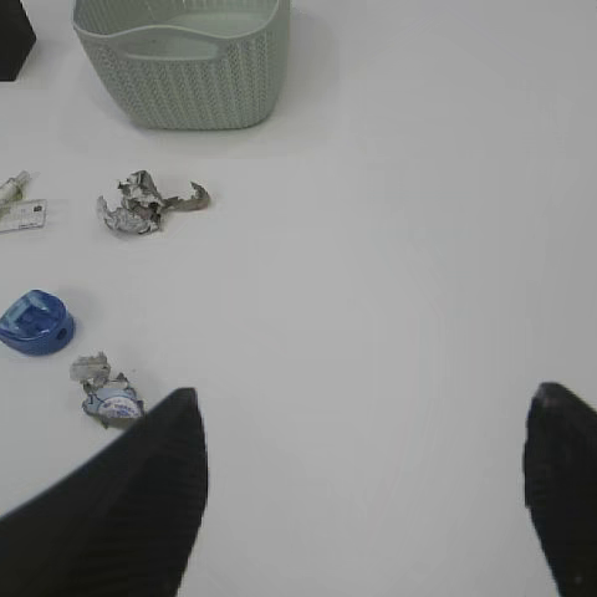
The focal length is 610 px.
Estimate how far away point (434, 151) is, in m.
0.498
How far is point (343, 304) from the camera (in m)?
0.404
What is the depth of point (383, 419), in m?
0.355
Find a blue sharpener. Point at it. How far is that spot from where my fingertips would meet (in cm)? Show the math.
Where the fingertips would meet: pixel (363, 402), depth: about 12.1 cm
Blue sharpener: pixel (36, 326), depth: about 37.1 cm
Ahead = object depth - fingertip depth = 37.1 - 12.1 = 25.0 cm
Right of the fingertips: about -20.0 cm
Down from the fingertips: about 0.6 cm
Total distance = sqrt(ahead^2 + right^2 + down^2) = sqrt(25.0^2 + (-20.0)^2 + 0.6^2) = 32.0 cm
